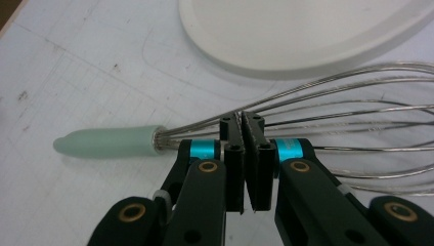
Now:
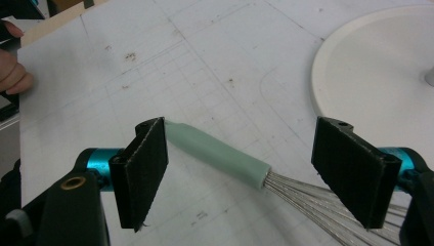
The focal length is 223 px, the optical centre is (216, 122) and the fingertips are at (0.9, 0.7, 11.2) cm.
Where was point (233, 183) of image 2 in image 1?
[145, 165]
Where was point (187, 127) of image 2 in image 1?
[77, 132]
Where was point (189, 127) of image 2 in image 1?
[79, 131]
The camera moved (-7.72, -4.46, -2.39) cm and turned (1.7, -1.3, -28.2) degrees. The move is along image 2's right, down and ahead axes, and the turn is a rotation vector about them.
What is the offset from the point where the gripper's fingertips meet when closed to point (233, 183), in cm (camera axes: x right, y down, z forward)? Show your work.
Same point in image 1: (145, 165)
Lens distortion: small
With the camera's turn undone = (145, 165) rotated by (-1.7, 1.3, 28.2) degrees = (137, 134)
Parallax in x = 137 − 233 = -96 px
Pixels from centre = 137 − 216 = -79 px
Depth = (focal length × move right − pixels from centre × move ahead) ÷ parallax = (223 × (-7.72) − (-79) × (-2.39)) ÷ (-96) = (-1721.56 − 188.81) ÷ (-96) = -1910.37 ÷ (-96) = 19.9 cm
Right of the camera = (x − centre x) × depth ÷ focal length = (233 − 216) × 19.9 ÷ 223 = 1.5 cm
Down from the camera = (y − centre y) × depth ÷ focal length = (183 − 122) × 19.9 ÷ 223 = 5.4 cm
From the fingertips = (right, down, depth) − fingertips = (1.5, 5.4, 19.9) − (0.9, 0.7, 11.2) = (0.6, 4.7, 8.7) cm
If I closed now, would that point be between the fingertips? no
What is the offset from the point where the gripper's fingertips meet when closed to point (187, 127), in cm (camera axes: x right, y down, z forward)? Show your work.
Same point in image 1: (77, 132)
Lens distortion: small
With the camera's turn undone = (77, 132) rotated by (-1.7, 1.3, 28.2) degrees = (94, 74)
Parallax in x = 94 − 187 = -93 px
Pixels from centre = 94 − 216 = -122 px
Depth = (focal length × move right − pixels from centre × move ahead) ÷ parallax = (223 × (-7.72) − (-122) × (-2.39)) ÷ (-93) = (-1721.56 − 291.58) ÷ (-93) = -2013.14 ÷ (-93) = 21.6 cm
Right of the camera = (x − centre x) × depth ÷ focal length = (187 − 216) × 21.6 ÷ 223 = -2.8 cm
Down from the camera = (y − centre y) × depth ÷ focal length = (127 − 122) × 21.6 ÷ 223 = 0.5 cm
From the fingertips = (right, down, depth) − fingertips = (-2.8, 0.5, 21.6) − (0.9, 0.7, 11.2) = (-3.7, -0.2, 10.4) cm
If I closed now, would that point be between the fingertips? no
